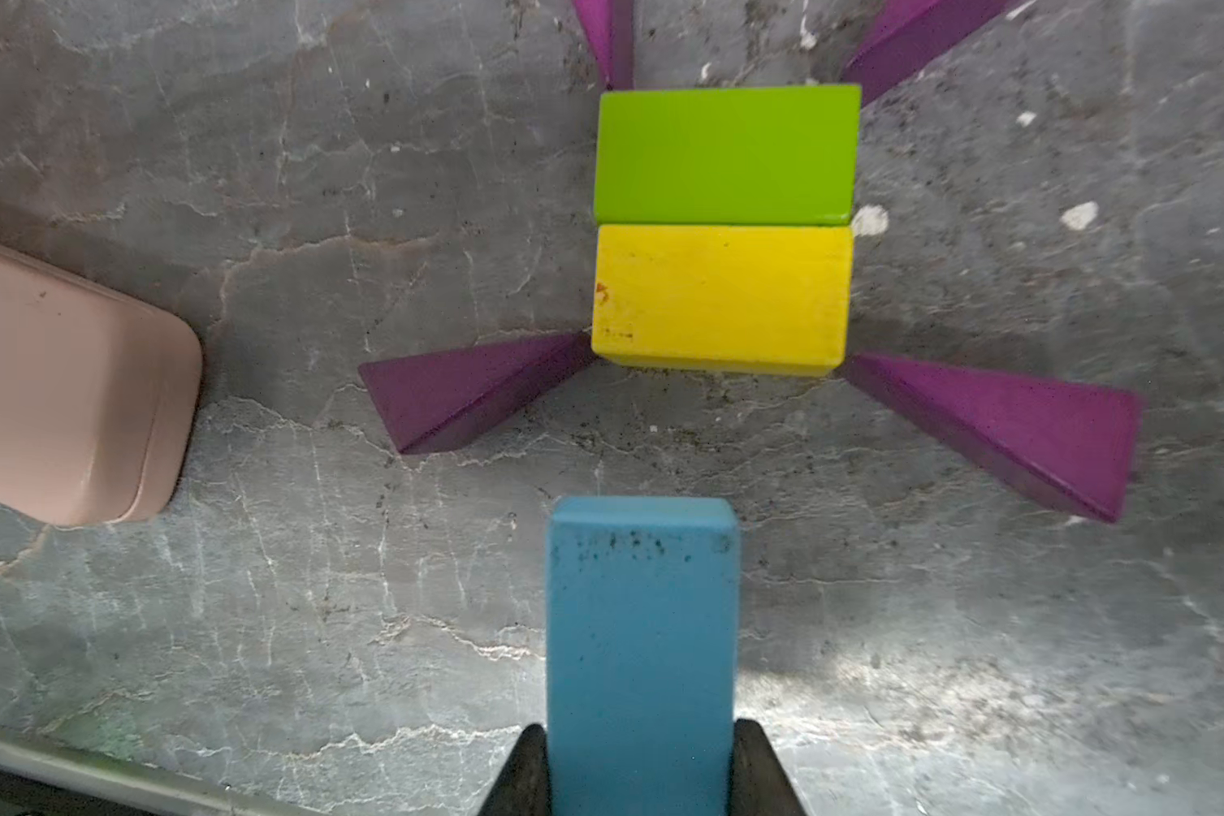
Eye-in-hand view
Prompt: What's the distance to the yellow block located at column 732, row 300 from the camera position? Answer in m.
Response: 0.127 m

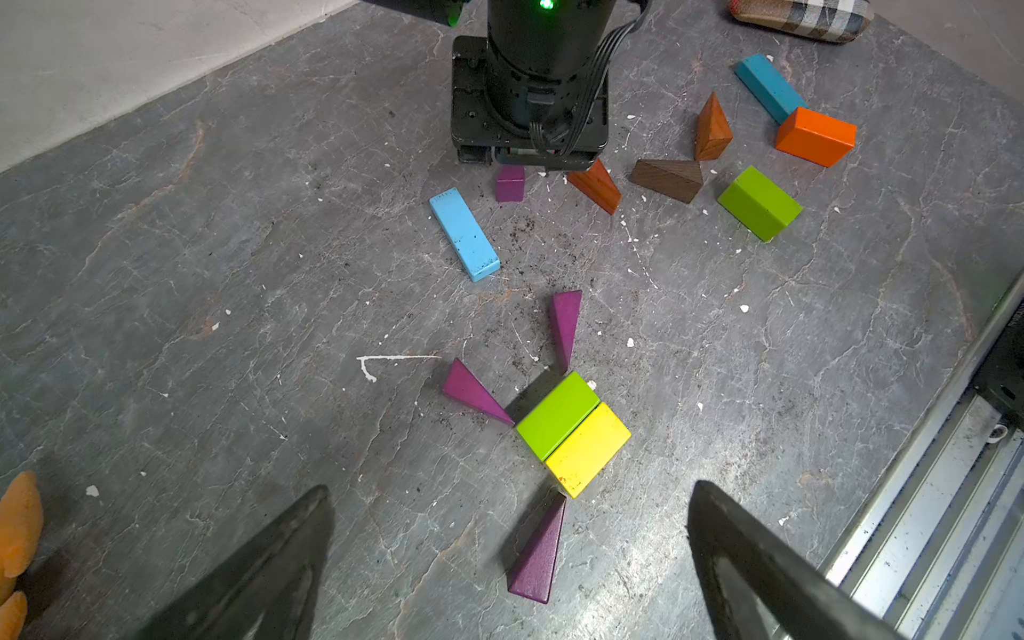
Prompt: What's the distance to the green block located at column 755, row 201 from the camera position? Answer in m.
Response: 0.327 m

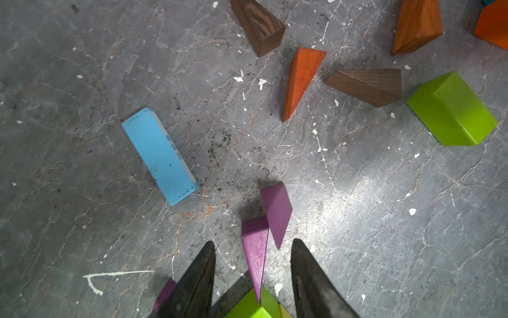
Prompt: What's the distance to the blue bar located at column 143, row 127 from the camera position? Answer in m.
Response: 0.164 m

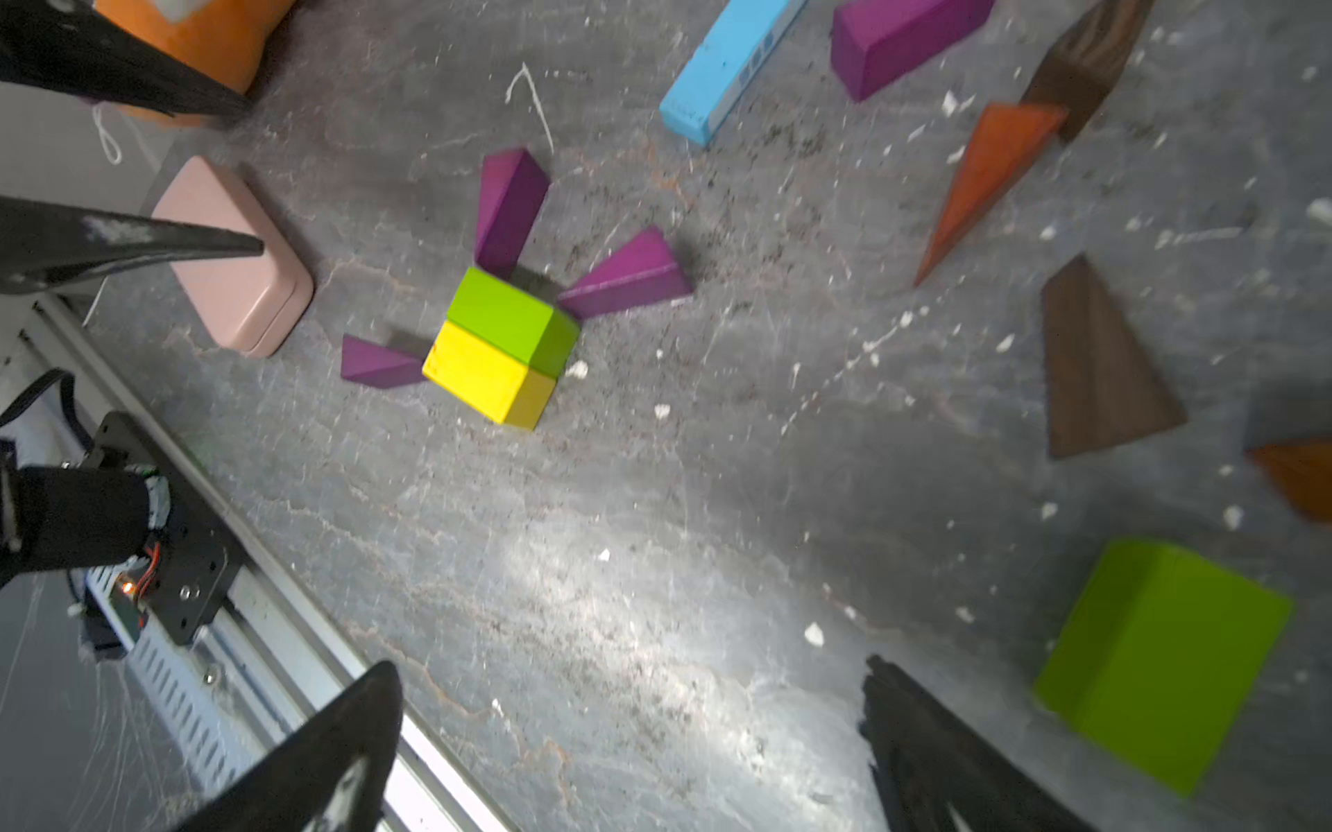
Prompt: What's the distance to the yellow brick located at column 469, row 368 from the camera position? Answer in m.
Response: 0.234 m

